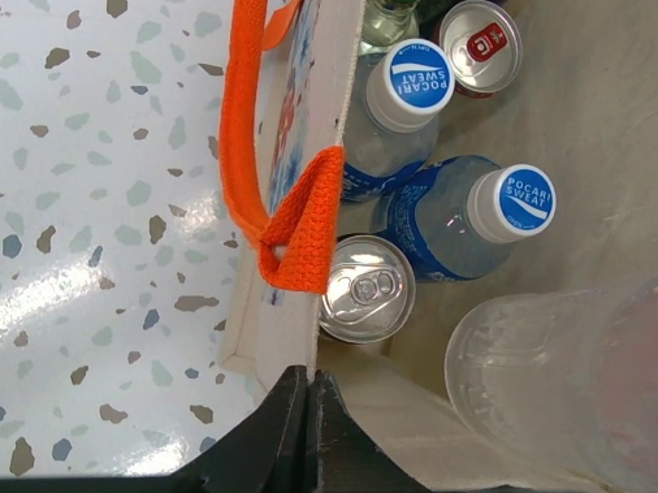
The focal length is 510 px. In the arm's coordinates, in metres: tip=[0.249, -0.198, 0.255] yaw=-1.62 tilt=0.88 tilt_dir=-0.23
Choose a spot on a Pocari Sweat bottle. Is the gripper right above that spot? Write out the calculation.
Pocari Sweat bottle: pixel (403, 87)
Where the gripper would land: (255, 331)
Error right in the image ≈ 0.041 m
Error up in the image ≈ 0.103 m
Image right, in the arm's axes = (cos(yaw), sin(yaw)) = (cos(-1.62), sin(-1.62)) = (-0.049, -0.999)
Image up, in the arm's axes = (-sin(yaw), cos(yaw)) = (0.999, -0.049)
Move = error right × image right + error up × image up = 0.041 × (-0.049, -0.999) + 0.103 × (0.999, -0.049) = (0.101, -0.046) m
Goal = tip + move = (0.249, -0.198) + (0.101, -0.046) = (0.350, -0.244) m
Distance to move = √(0.101² + (-0.046)²) = 0.111 m
Lined up (within 0.02 m)? 0.111 ≥ 0.02, so no
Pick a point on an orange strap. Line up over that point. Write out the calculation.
Orange strap: pixel (302, 225)
Where the gripper would land: (255, 331)
Error right in the image ≈ -0.004 m
Error up in the image ≈ 0.043 m
Image right, in the arm's axes = (cos(yaw), sin(yaw)) = (cos(-1.62), sin(-1.62)) = (-0.049, -0.999)
Image up, in the arm's axes = (-sin(yaw), cos(yaw)) = (0.999, -0.049)
Move = error right × image right + error up × image up = -0.004 × (-0.049, -0.999) + 0.043 × (0.999, -0.049) = (0.043, 0.002) m
Goal = tip + move = (0.249, -0.198) + (0.043, 0.002) = (0.292, -0.196) m
Distance to move = √(0.043² + 0.002²) = 0.043 m
Lined up already (within 0.02 m)? 0.043 ≥ 0.02, so no
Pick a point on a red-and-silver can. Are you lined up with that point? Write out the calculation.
Red-and-silver can: pixel (479, 37)
Where the gripper would land: (255, 331)
Error right in the image ≈ 0.112 m
Error up in the image ≈ 0.170 m
Image right, in the arm's axes = (cos(yaw), sin(yaw)) = (cos(-1.62), sin(-1.62)) = (-0.049, -0.999)
Image up, in the arm's axes = (-sin(yaw), cos(yaw)) = (0.999, -0.049)
Move = error right × image right + error up × image up = 0.112 × (-0.049, -0.999) + 0.170 × (0.999, -0.049) = (0.164, -0.120) m
Goal = tip + move = (0.249, -0.198) + (0.164, -0.120) = (0.413, -0.318) m
Distance to move = √(0.164² + (-0.120)²) = 0.203 m
Lined up (within 0.02 m)? 0.203 ≥ 0.02, so no
